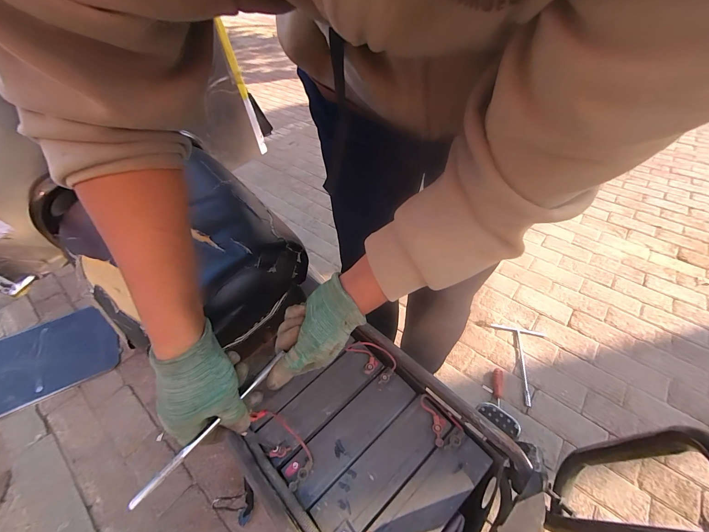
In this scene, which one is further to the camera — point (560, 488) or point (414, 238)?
point (560, 488)

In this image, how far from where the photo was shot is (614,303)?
1166mm

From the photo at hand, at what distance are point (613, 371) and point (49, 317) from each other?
77.43 inches

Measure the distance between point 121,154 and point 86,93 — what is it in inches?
1.92

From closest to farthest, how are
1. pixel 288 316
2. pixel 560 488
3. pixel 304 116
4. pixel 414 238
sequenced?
pixel 414 238 → pixel 288 316 → pixel 560 488 → pixel 304 116

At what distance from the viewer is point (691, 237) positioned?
1428 mm

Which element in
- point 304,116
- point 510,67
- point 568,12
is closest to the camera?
point 568,12

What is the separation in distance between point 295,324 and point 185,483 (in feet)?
2.35

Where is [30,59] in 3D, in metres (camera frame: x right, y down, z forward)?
(-0.181, -0.115, 0.169)

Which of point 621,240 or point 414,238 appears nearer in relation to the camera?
point 414,238

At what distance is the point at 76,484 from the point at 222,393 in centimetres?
86.8

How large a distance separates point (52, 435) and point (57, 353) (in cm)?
27.1

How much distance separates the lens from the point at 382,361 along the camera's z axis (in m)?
0.60

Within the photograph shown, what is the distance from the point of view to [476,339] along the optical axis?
107.2 cm

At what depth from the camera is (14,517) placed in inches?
28.06

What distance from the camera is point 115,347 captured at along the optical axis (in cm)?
101.2

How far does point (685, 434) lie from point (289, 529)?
1.652 feet

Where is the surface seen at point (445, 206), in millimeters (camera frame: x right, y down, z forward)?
(87, -56, 290)

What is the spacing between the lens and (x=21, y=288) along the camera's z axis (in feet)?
1.87

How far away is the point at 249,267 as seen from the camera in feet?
1.24

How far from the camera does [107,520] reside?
2.319 feet

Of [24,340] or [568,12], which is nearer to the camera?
[568,12]

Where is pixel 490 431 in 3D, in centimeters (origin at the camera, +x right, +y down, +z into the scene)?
(21.4, 25.9, 47.6)
